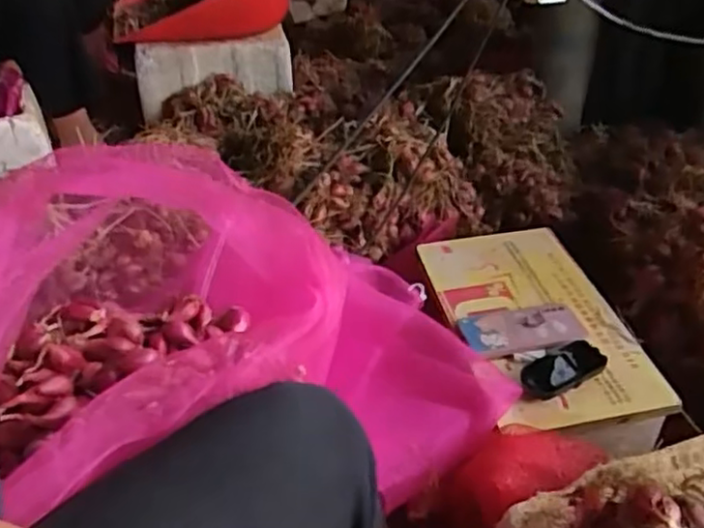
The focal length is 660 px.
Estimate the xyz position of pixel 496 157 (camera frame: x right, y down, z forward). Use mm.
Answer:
(299, -221, 1372)

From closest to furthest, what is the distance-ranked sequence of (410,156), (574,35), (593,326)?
(593,326), (410,156), (574,35)

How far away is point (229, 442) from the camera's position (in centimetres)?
40.6

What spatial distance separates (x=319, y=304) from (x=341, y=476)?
111 millimetres

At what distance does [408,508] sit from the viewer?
30.96 inches

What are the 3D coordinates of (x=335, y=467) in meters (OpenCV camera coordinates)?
(-0.011, 0.129, 0.421)

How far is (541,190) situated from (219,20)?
905mm

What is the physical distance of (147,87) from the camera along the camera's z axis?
170.9cm

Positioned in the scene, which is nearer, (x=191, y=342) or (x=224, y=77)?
(x=191, y=342)

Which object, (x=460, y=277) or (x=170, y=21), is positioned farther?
(x=170, y=21)

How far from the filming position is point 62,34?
153.7 cm

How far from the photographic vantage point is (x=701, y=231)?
1.026 meters

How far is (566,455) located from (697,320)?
1.221ft

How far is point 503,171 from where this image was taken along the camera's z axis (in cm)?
130.4

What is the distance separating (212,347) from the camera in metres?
0.622

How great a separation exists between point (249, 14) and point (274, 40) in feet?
0.299

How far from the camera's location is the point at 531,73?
1.551 m

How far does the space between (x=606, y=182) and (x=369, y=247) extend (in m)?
0.536

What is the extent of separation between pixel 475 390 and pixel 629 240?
0.423 meters

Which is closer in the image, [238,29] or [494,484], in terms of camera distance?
[494,484]

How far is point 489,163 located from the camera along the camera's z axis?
1.364m

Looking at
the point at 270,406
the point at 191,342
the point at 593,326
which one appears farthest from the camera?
the point at 593,326

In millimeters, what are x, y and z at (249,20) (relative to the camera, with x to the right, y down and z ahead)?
(-256, -610, 1659)
